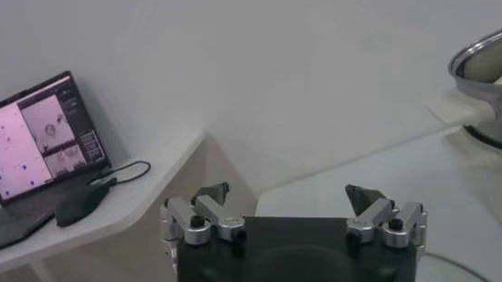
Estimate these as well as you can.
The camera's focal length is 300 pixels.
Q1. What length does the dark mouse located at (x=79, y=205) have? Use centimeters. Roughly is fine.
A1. Approximately 11 centimeters

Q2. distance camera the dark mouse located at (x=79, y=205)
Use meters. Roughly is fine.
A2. Approximately 0.48 meters

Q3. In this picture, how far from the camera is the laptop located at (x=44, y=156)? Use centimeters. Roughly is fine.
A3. Approximately 75 centimeters

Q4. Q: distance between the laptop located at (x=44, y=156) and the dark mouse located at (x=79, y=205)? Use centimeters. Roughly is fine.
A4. Approximately 38 centimeters

